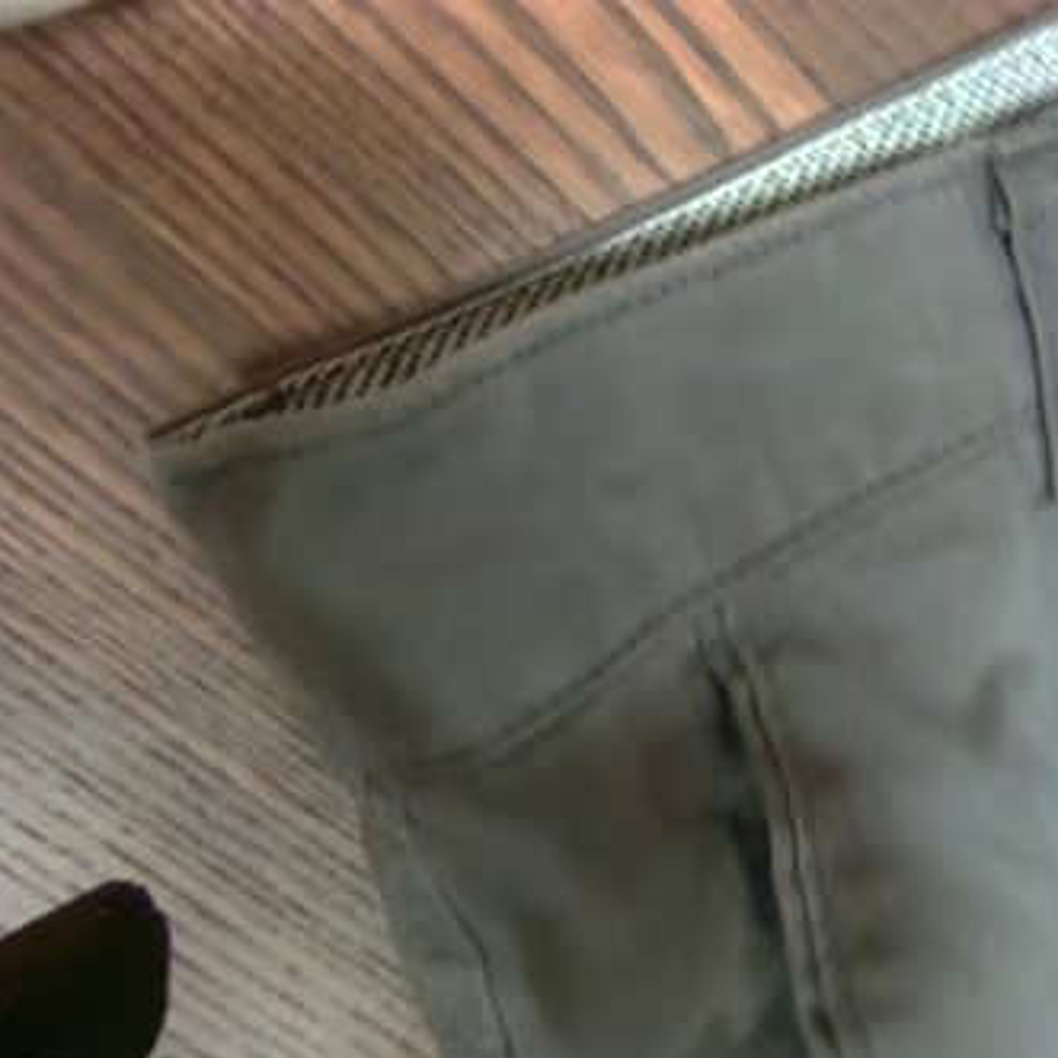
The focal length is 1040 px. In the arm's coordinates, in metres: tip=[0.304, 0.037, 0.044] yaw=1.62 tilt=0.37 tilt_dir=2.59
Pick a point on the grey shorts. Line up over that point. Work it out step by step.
Grey shorts: at (1002, 564)
Going straight down, the gripper lands at: (555, 759)
Offset right in the picture ≈ 0.064 m
Offset up in the picture ≈ 0.027 m
Picture right, in the arm's axes = (cos(yaw), sin(yaw)) = (cos(1.62), sin(1.62)) = (-0.049, 0.999)
Picture up, in the arm's axes = (-sin(yaw), cos(yaw)) = (-0.999, -0.049)
Move = offset right × picture right + offset up × picture up = 0.064 × (-0.049, 0.999) + 0.027 × (-0.999, -0.049) = (-0.030, 0.063) m
Target = tip + move = (0.304, 0.037) + (-0.030, 0.063) = (0.274, 0.100) m
Length of the move = √((-0.030)² + 0.063²) = 0.070 m
Lined up before moving (within 0.02 m)? 0.070 ≥ 0.02, so no
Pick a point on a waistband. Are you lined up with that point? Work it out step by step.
Waistband: at (823, 388)
Going straight down, the gripper lands at: (555, 759)
Offset right in the picture ≈ 0.036 m
Offset up in the picture ≈ 0.051 m
Picture right, in the arm's axes = (cos(yaw), sin(yaw)) = (cos(1.62), sin(1.62)) = (-0.049, 0.999)
Picture up, in the arm's axes = (-sin(yaw), cos(yaw)) = (-0.999, -0.049)
Move = offset right × picture right + offset up × picture up = 0.036 × (-0.049, 0.999) + 0.051 × (-0.999, -0.049) = (-0.053, 0.033) m
Target = tip + move = (0.304, 0.037) + (-0.053, 0.033) = (0.251, 0.070) m
Length of the move = √((-0.053)² + 0.033²) = 0.062 m
Lined up (within 0.02 m)? 0.062 ≥ 0.02, so no
